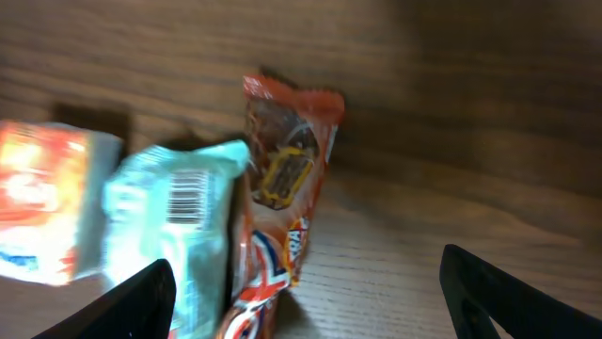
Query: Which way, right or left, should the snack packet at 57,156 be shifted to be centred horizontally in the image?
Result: right
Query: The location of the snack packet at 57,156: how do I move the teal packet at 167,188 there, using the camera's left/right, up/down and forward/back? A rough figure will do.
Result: 6 cm left / 1 cm up / 1 cm forward
